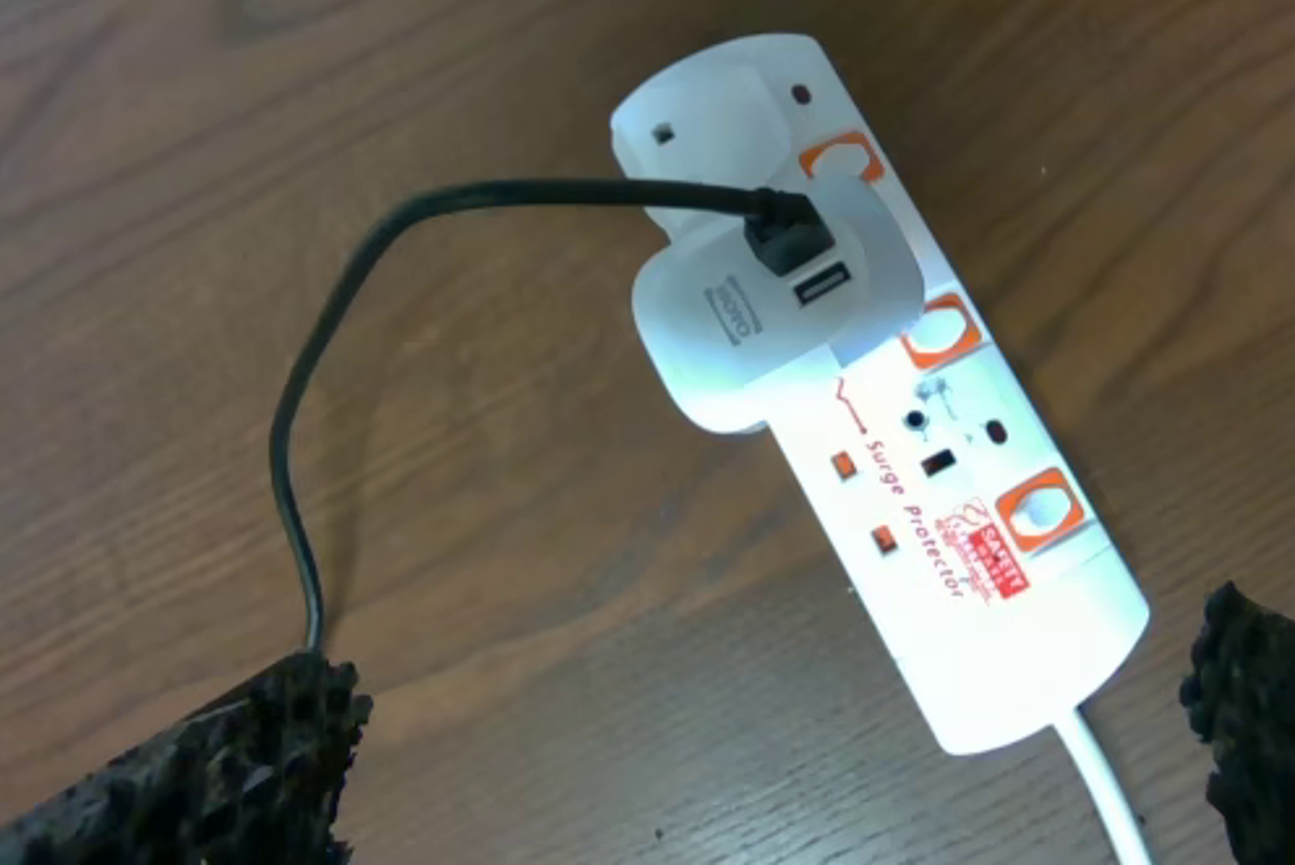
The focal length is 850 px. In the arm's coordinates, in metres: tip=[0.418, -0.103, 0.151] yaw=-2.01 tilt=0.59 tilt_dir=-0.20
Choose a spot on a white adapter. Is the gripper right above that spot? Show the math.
White adapter: pixel (844, 356)
Where the gripper would land: (822, 588)
Offset right in the image ~ 0.009 m
Offset up in the image ~ 0.058 m
Image right, in the arm's axes = (cos(yaw), sin(yaw)) = (cos(-2.01), sin(-2.01)) = (-0.425, -0.905)
Image up, in the arm's axes = (-sin(yaw), cos(yaw)) = (0.905, -0.425)
Move = offset right * image right + offset up * image up = 0.009 * (-0.425, -0.905) + 0.058 * (0.905, -0.425) = (0.049, -0.033) m
Goal = tip + move = (0.418, -0.103) + (0.049, -0.033) = (0.467, -0.136) m
Length of the move = sqrt(0.049**2 + (-0.033)**2) = 0.059 m
Lined up (within 0.02 m)? 0.059 >= 0.02, so no
